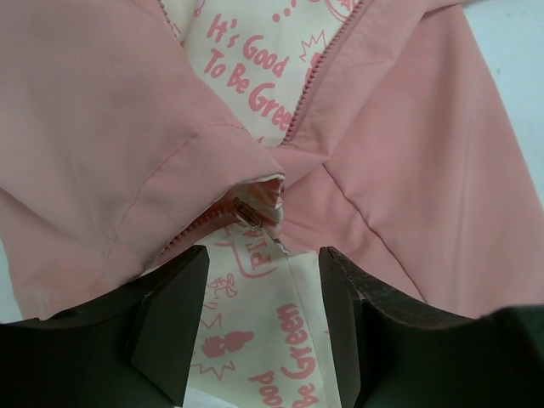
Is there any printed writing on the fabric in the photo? Yes, there is.
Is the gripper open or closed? The gripper is open.
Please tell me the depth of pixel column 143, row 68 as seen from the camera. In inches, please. 5.3 inches
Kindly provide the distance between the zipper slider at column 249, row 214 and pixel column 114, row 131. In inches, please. 2.8 inches
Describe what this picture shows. Two dark gripper fingers reach toward a pink garment with a zipper and a pale lining printed with pink words and drawings, lying on a light surface.
